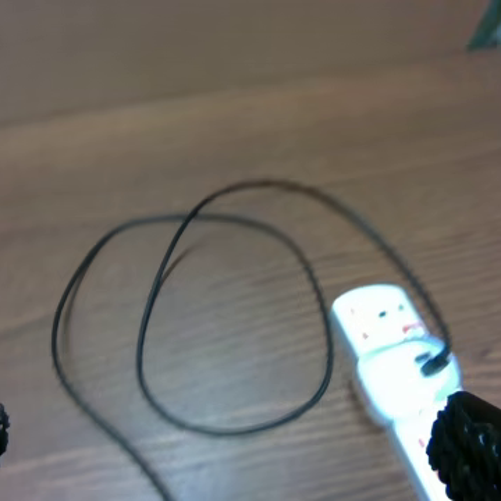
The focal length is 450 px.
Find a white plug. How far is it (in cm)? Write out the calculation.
Position in the image: (391, 345)
Edges: (366, 410), (457, 365)
Size in the image = √((457 - 366)² + (410 - 365)²) = 102 px
Real size ≈ 7.2 cm
Depth = focal length · real size / size in the image = 450 · 7.2 / 102 = 31.8 cm
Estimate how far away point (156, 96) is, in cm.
54.3
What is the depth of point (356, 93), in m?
0.551
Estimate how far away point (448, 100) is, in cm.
54.3
